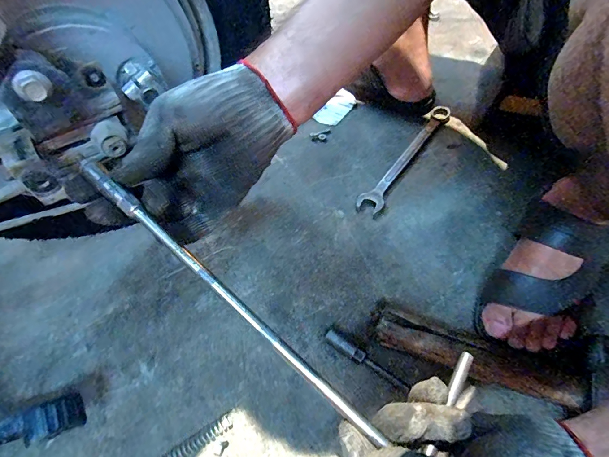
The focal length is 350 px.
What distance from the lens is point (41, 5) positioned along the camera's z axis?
25.6 centimetres

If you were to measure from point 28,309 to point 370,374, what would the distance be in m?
0.467

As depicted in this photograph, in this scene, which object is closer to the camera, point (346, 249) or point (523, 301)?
point (523, 301)

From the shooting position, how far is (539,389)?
35.1 cm

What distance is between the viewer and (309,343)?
0.421 metres

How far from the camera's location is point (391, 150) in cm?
58.3

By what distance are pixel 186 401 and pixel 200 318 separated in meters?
0.097

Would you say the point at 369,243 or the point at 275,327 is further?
the point at 369,243

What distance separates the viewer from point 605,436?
0.670ft

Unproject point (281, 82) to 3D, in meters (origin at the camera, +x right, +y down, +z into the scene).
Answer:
(-0.016, -0.106, 0.252)

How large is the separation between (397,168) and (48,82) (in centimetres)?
45.1

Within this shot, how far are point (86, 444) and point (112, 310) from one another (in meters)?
0.154

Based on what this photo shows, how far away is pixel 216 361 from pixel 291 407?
0.347 ft

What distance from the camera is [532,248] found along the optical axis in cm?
39.5

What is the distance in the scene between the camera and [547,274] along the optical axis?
1.260 ft

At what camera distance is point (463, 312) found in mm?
421

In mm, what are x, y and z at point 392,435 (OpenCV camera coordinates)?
(54, 127, 213)

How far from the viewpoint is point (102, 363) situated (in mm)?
427

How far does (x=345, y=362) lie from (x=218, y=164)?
27.8cm

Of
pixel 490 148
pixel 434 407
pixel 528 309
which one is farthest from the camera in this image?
pixel 490 148

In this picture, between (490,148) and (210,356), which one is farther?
(490,148)

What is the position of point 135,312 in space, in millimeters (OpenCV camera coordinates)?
(-223, 111, 459)

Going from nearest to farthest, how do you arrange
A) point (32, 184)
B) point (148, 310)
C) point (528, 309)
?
point (32, 184)
point (528, 309)
point (148, 310)
